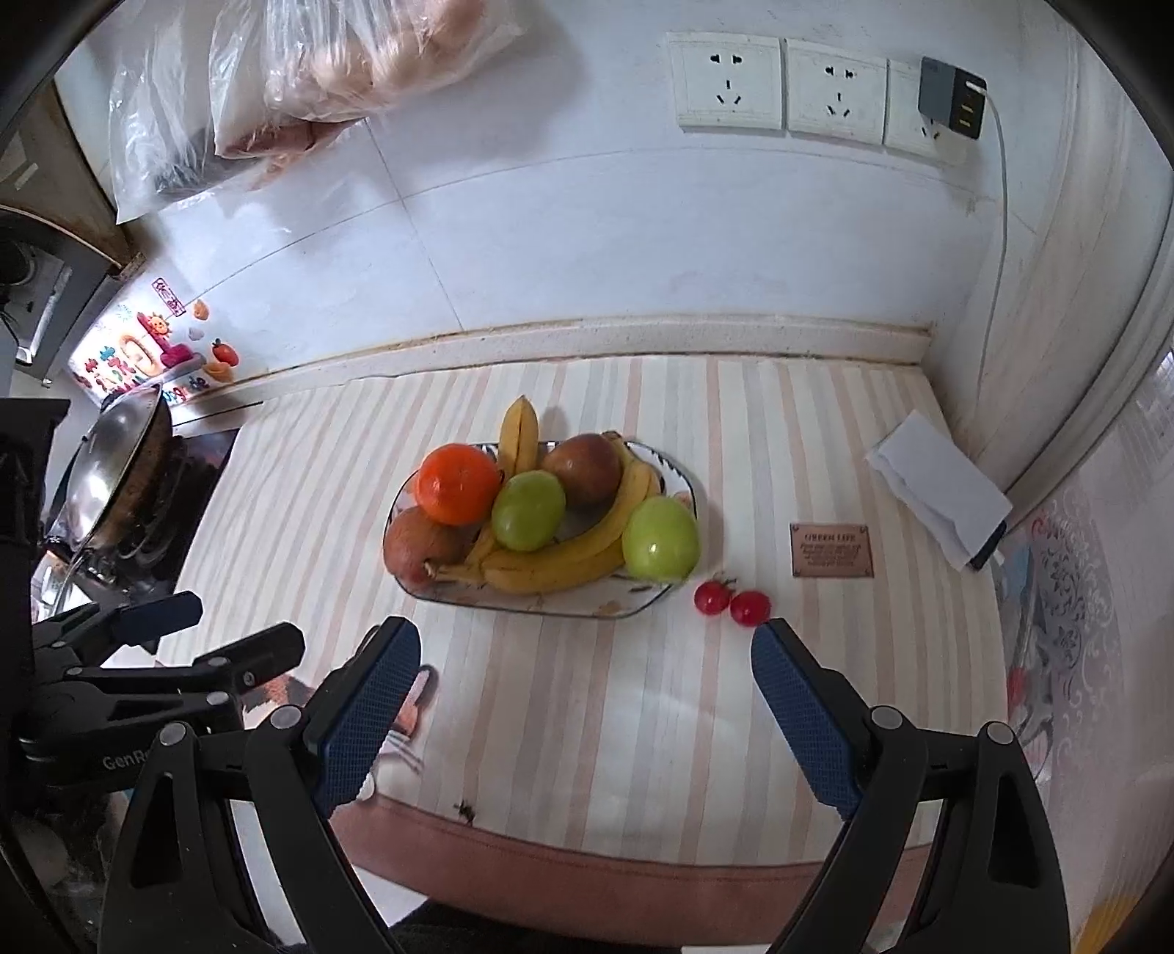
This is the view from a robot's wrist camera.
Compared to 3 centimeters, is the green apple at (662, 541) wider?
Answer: Yes
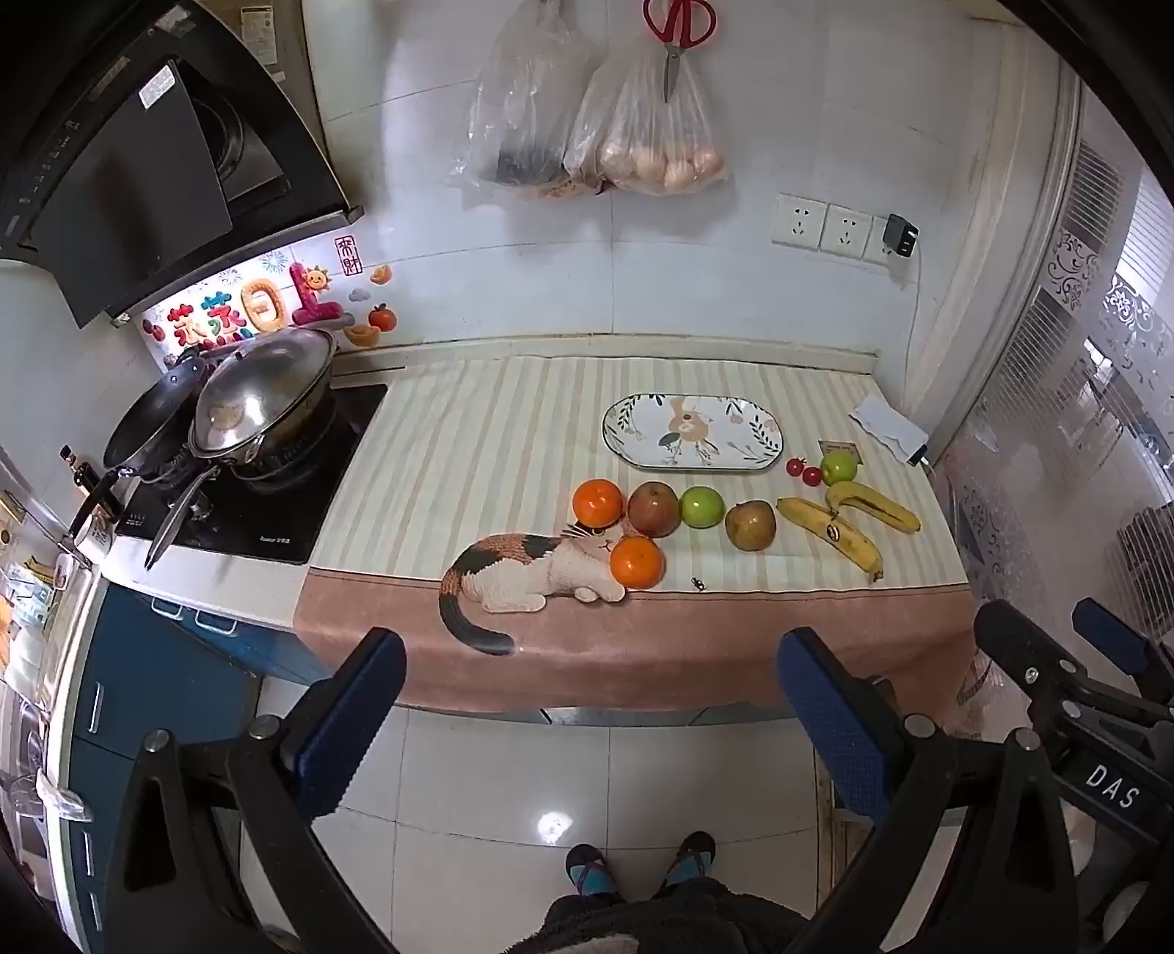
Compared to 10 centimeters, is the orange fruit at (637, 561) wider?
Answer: No
